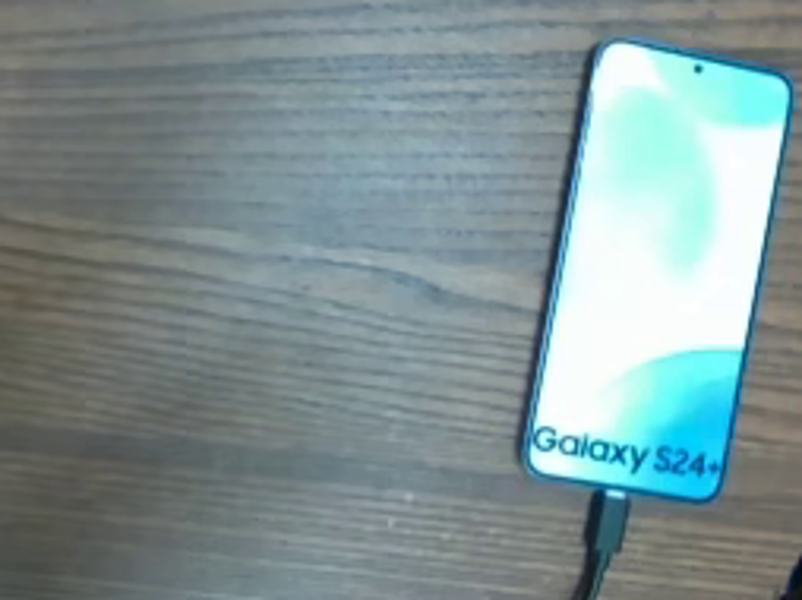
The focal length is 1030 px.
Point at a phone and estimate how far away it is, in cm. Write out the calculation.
Location: (683, 112)
Edges: (620, 487), (696, 55)
Span in pixels = √((696 - 620)² + (487 - 55)²) = 439 px
Actual span ≈ 15.6 cm
Depth = focal length · actual span / span in pixels = 1030 · 15.6 / 439 = 36.6 cm
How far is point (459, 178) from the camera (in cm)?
36.4
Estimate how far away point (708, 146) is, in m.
0.36
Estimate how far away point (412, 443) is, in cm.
36.5
